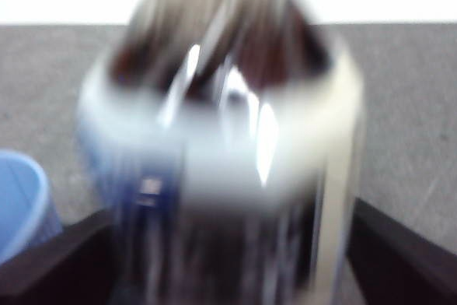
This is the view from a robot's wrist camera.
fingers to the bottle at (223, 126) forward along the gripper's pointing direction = 3.9 cm
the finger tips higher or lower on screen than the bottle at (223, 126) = lower
